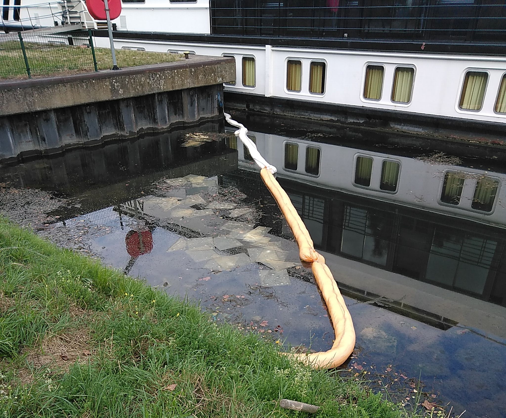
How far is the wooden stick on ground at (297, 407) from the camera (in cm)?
285.2
